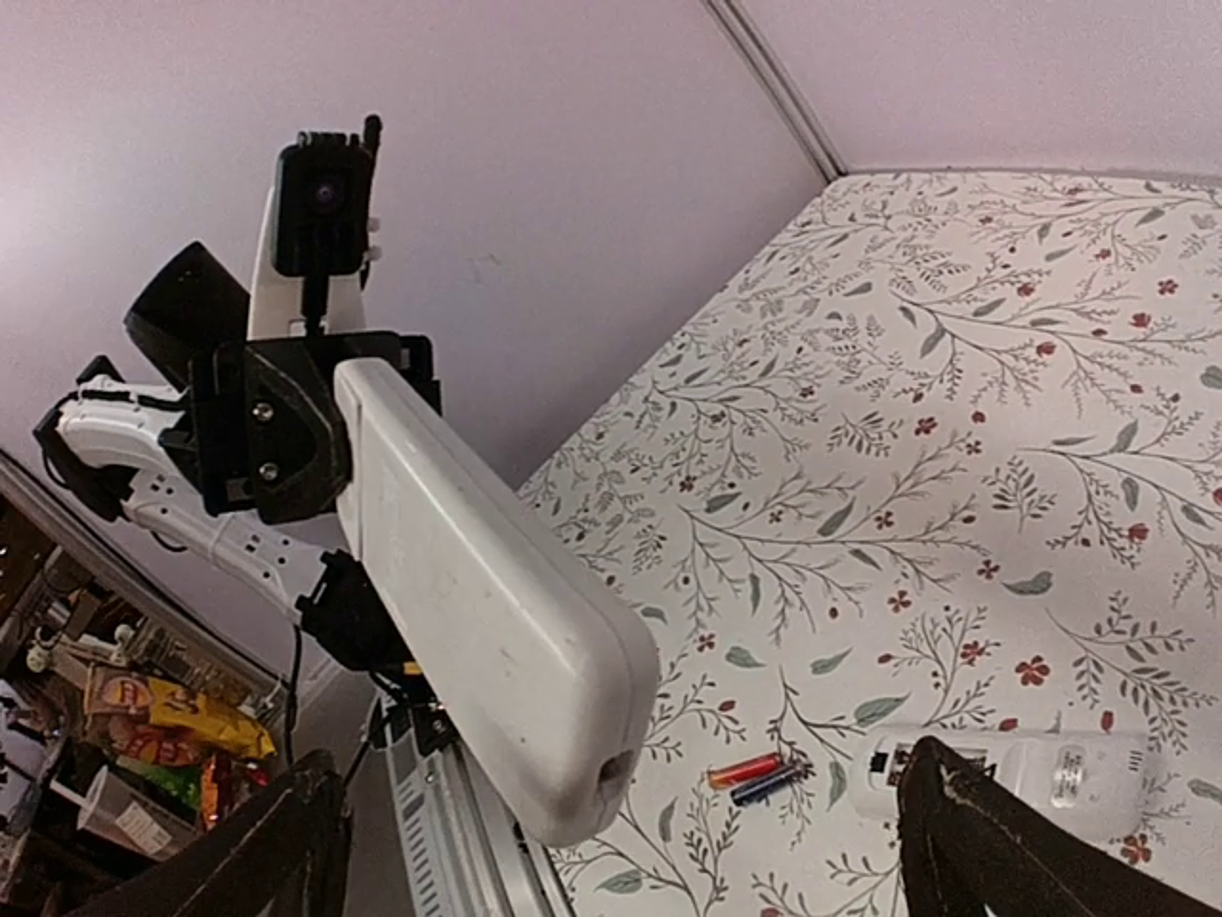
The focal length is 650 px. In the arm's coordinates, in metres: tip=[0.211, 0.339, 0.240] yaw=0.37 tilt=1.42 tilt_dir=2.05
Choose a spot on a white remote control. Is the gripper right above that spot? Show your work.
White remote control: pixel (1079, 778)
Where the gripper would land: (622, 789)
Error right in the image: about 0.075 m
Error up in the image: about 0.035 m
Image right, in the arm's axes = (cos(yaw), sin(yaw)) = (cos(0.37), sin(0.37)) = (0.932, 0.362)
Image up, in the arm's axes = (-sin(yaw), cos(yaw)) = (-0.362, 0.932)
Move = error right * image right + error up * image up = 0.075 * (0.932, 0.362) + 0.035 * (-0.362, 0.932) = (0.057, 0.060) m
Target = tip + move = (0.211, 0.339) + (0.057, 0.060) = (0.268, 0.399) m
Length of the move = sqrt(0.057^2 + 0.060^2) = 0.083 m
Lined up (within 0.02 m)? 0.083 >= 0.02, so no
